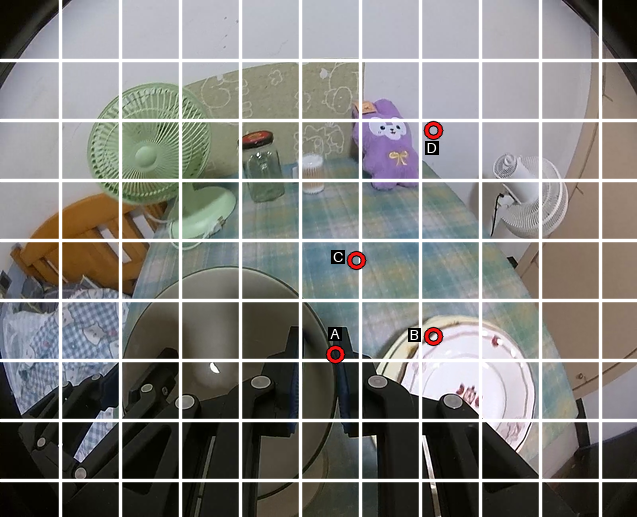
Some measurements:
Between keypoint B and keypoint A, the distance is 187 mm.
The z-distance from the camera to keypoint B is 241 mm.
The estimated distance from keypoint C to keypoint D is 487 mm.
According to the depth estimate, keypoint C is 385 mm from the camera.
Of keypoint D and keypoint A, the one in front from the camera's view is keypoint A.
